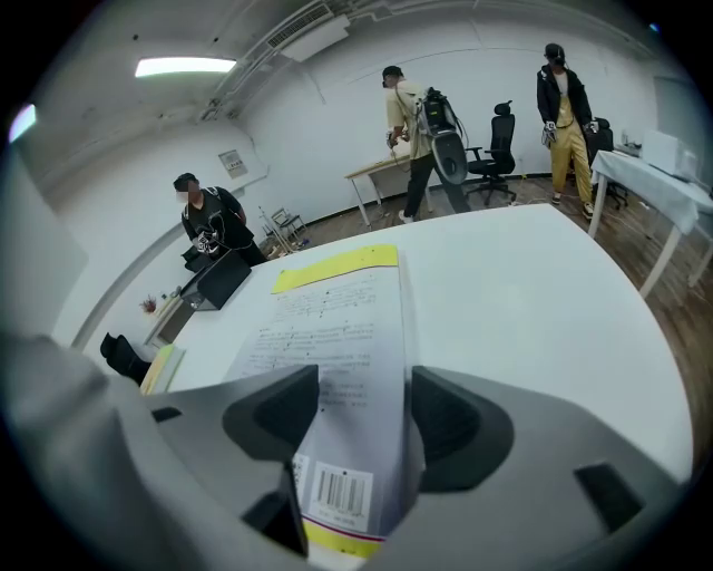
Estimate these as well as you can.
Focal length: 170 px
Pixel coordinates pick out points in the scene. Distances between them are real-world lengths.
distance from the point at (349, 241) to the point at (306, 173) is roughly 3.47 m
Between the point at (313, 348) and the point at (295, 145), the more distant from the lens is the point at (295, 145).
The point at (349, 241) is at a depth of 0.29 m.
